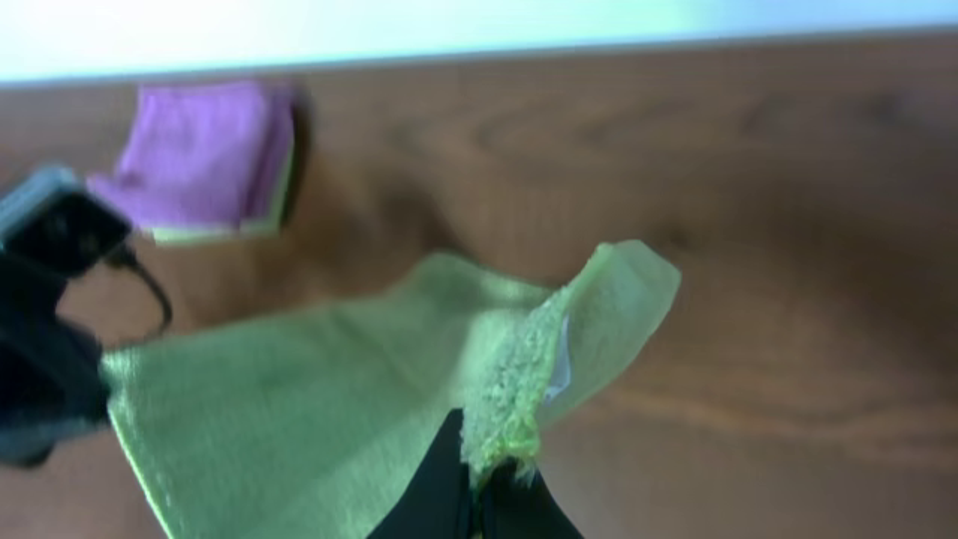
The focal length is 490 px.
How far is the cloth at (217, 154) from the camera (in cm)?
47.8
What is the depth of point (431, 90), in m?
0.515
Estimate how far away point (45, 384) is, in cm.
19.4
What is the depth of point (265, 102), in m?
0.490
